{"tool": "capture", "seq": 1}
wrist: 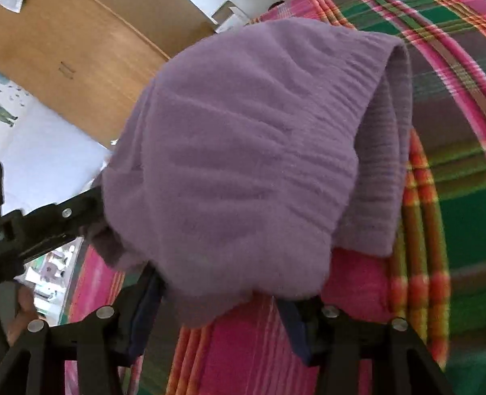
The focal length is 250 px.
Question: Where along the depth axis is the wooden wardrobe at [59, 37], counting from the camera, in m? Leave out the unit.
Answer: 0.668

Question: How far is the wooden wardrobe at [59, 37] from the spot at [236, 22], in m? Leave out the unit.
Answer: 0.856

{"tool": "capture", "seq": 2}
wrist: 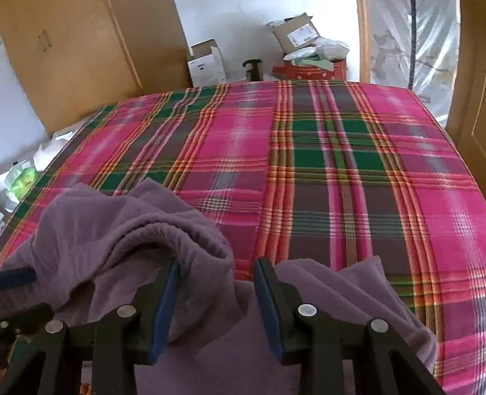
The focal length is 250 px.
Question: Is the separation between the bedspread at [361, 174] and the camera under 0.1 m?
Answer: no

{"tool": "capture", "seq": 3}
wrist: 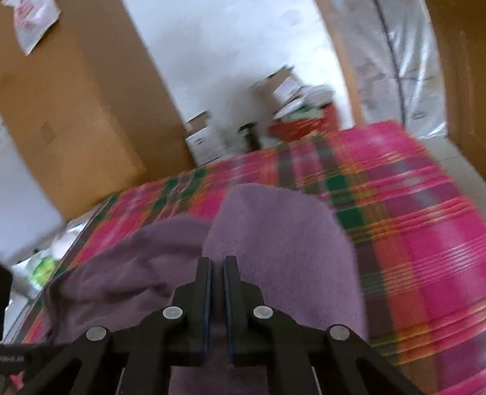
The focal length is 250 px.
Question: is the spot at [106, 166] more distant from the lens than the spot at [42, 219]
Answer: no

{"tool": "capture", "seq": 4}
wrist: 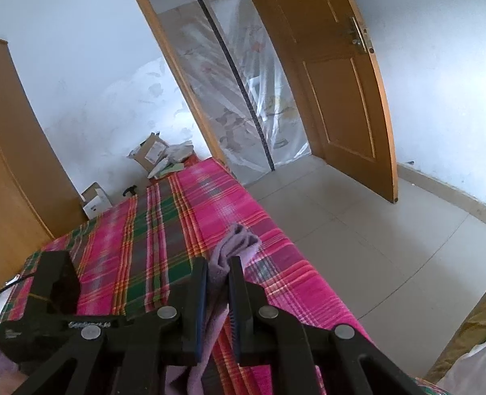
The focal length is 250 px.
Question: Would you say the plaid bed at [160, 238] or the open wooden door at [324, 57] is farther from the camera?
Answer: open wooden door

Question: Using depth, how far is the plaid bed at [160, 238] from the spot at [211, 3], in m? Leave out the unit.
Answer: 1.932

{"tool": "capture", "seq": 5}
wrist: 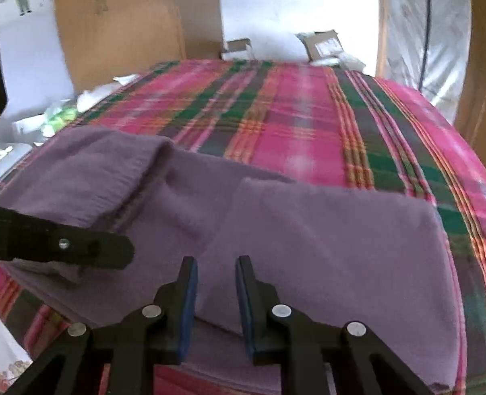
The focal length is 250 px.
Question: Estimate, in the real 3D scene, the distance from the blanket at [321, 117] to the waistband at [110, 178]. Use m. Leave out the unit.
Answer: 0.294

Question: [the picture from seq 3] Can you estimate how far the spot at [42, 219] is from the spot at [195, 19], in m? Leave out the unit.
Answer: 1.500

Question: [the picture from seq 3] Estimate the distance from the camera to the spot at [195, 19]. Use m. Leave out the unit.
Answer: 1.072

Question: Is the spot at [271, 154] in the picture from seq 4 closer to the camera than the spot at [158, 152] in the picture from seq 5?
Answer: no

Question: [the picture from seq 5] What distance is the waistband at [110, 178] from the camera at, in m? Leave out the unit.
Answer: 0.195

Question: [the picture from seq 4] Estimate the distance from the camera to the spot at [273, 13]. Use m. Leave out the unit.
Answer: 1.409

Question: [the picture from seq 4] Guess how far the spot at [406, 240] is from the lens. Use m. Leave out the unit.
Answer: 1.037

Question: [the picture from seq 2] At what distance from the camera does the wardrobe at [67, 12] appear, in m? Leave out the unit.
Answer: 0.598

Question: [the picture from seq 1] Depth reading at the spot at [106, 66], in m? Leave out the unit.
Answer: 0.836

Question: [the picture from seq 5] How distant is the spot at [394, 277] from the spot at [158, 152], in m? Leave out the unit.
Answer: 0.210

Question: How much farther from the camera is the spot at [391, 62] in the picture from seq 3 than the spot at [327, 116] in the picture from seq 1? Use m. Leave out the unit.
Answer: 1.162

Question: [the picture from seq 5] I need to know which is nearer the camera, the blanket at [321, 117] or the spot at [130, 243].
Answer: spot at [130, 243]

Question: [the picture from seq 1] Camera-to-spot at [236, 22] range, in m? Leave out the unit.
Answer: 1.037

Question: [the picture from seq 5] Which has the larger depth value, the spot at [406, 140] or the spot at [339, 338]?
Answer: spot at [406, 140]

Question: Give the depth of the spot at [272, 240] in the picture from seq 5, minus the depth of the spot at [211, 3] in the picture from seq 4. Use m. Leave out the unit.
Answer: -1.347

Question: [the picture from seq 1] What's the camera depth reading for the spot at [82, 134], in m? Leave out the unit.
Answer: 1.277

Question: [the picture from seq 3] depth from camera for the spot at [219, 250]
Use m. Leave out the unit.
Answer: 0.147

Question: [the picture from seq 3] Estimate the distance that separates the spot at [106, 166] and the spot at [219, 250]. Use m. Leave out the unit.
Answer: 1.062

